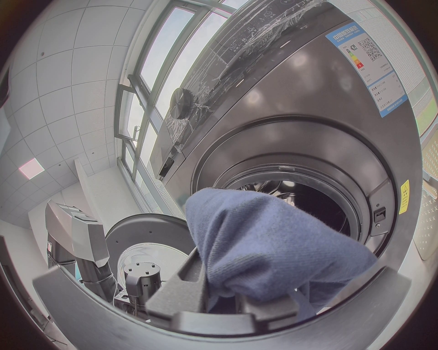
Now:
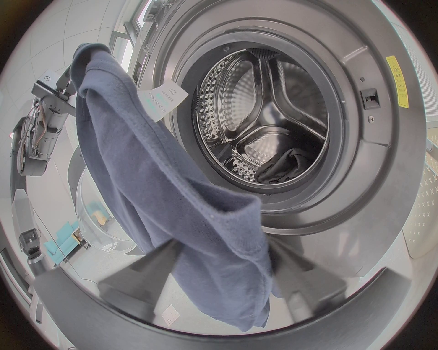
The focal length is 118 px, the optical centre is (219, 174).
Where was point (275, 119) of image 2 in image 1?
[295, 184]
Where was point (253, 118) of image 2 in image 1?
[273, 185]
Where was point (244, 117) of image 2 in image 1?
[265, 184]
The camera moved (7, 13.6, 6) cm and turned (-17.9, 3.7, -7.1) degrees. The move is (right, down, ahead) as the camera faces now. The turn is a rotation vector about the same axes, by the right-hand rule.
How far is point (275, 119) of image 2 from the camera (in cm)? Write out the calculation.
Same point in image 1: (295, 184)
Lens distortion: too large to triangulate
Depth ≈ 36.8 cm
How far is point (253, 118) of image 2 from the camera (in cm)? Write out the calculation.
Same point in image 1: (273, 185)
Lens distortion: too large to triangulate
Depth ≈ 41.6 cm
